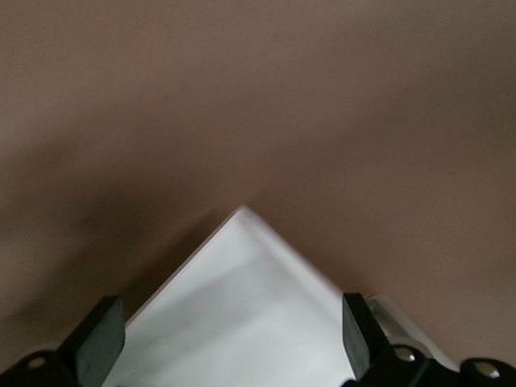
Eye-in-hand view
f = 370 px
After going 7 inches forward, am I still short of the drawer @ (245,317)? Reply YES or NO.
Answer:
NO.
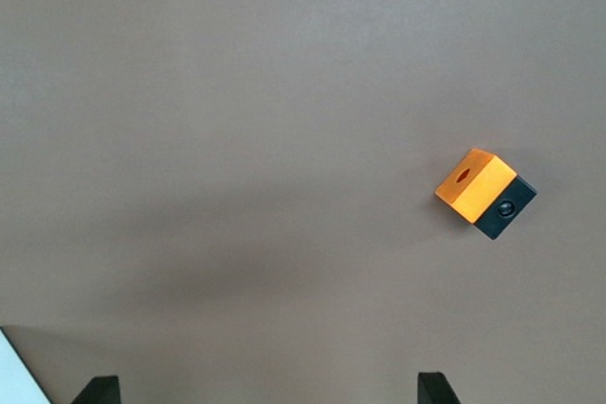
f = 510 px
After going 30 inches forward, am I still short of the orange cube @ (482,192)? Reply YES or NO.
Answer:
NO.
